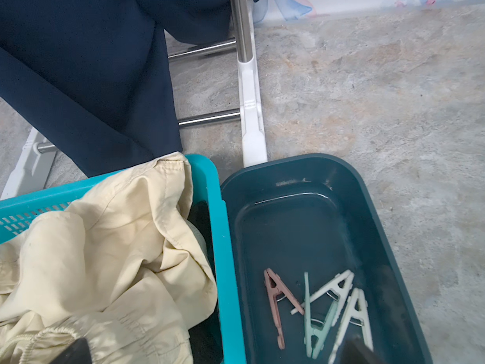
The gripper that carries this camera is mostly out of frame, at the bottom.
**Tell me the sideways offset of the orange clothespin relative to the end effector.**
2.3 inches right

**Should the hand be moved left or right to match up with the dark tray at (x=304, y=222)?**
Right

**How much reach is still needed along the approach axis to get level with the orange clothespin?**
About 7.1 inches

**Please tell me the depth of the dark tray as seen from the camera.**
About 13.3 inches

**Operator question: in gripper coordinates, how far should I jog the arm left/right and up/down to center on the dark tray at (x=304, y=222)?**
4.1 inches right / 3.3 inches down

